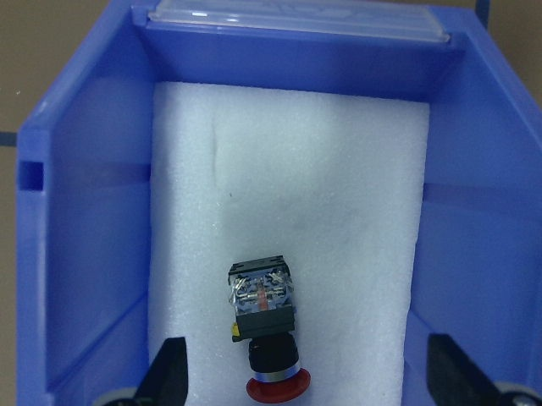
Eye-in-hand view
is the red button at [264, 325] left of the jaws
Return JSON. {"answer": true}
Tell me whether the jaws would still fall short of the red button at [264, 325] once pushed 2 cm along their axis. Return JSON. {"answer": true}
